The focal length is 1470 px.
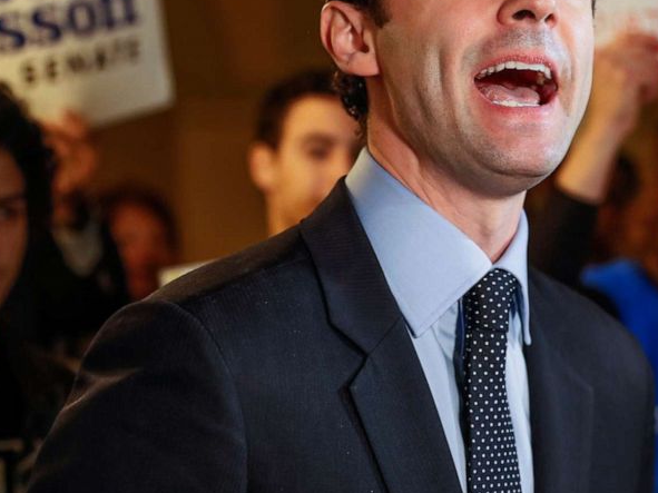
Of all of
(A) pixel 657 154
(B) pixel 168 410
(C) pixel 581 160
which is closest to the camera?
(B) pixel 168 410

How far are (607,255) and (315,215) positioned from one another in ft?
7.53

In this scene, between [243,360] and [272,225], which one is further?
[272,225]

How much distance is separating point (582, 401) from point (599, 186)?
950 mm

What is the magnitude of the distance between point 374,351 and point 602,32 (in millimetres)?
1389

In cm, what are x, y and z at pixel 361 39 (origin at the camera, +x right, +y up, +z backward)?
(3, 22, -154)

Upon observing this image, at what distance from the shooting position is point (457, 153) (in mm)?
1422

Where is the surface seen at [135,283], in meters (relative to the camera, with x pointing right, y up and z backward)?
(-0.62, -0.12, -4.72)

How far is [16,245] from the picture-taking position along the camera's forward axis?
2.34 metres

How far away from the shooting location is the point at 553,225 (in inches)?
96.1

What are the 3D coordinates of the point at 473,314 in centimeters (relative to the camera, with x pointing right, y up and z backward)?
(14, -7, -147)

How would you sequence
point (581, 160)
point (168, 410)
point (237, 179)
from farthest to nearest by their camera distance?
point (237, 179)
point (581, 160)
point (168, 410)

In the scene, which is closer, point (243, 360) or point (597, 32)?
point (243, 360)

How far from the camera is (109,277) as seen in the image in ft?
10.5

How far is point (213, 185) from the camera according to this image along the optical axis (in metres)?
8.04

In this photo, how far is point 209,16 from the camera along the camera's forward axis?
7980 mm

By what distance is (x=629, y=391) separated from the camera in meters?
1.70

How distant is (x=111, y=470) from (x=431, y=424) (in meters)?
0.30

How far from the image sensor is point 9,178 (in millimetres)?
2349

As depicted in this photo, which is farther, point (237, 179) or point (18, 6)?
point (237, 179)

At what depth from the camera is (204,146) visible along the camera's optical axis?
8022 mm

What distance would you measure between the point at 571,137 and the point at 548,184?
1.62 m

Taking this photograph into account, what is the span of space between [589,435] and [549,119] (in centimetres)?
37
